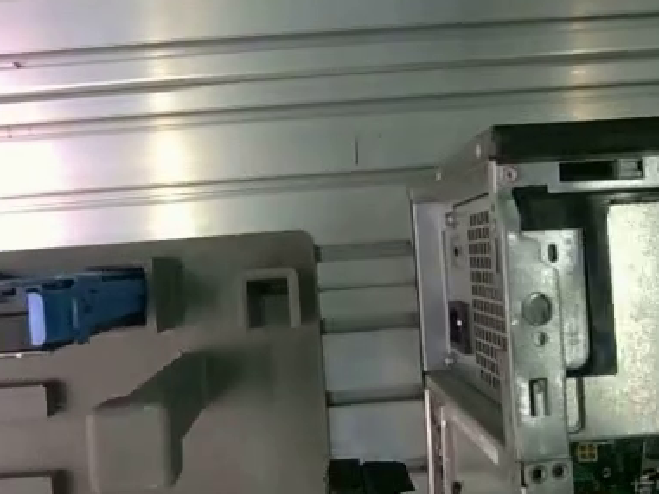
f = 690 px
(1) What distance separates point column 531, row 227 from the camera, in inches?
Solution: 8.3 in
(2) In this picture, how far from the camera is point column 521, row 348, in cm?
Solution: 20.8 cm
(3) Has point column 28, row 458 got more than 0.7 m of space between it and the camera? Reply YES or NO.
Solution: NO
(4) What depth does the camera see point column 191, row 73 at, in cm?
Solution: 37.6 cm
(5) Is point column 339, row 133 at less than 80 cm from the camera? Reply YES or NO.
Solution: YES
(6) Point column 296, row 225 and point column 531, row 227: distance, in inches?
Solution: 7.3 in
